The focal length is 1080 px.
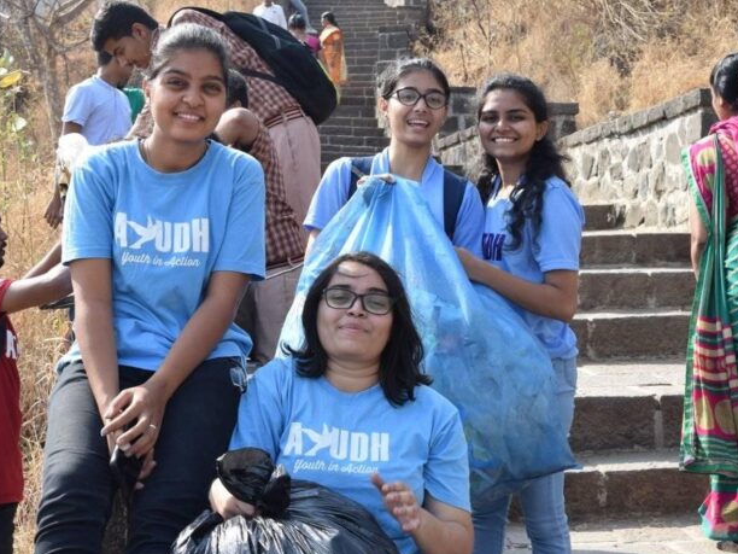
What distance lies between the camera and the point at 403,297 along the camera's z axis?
101 inches

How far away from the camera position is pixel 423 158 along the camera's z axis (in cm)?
307

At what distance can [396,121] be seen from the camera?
3057 mm

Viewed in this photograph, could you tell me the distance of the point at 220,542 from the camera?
2099 mm

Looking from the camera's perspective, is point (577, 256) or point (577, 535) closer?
point (577, 256)

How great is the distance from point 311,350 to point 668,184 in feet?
17.5

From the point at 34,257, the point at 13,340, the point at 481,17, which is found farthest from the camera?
the point at 481,17

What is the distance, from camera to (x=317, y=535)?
2086 mm

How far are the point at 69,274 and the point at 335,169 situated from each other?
797 mm

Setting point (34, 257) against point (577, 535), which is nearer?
point (577, 535)

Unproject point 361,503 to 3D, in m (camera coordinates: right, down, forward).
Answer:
(-0.02, 0.50, 2.40)

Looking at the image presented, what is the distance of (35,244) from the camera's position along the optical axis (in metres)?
6.18

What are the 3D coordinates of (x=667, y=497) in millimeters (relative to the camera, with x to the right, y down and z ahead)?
(1178, 873, 4445)

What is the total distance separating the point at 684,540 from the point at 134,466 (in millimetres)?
2491

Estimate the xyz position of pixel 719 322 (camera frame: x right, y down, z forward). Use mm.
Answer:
(1197, 155, 3835)

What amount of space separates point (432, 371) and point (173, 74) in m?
0.98

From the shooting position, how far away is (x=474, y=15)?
16318 millimetres

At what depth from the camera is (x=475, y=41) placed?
1565 cm

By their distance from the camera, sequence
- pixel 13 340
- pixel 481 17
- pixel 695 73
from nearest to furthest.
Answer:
1. pixel 13 340
2. pixel 695 73
3. pixel 481 17

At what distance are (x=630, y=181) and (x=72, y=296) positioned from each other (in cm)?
575

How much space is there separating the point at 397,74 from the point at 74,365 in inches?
48.6

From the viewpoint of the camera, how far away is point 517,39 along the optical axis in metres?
14.3

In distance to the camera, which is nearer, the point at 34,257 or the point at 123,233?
the point at 123,233
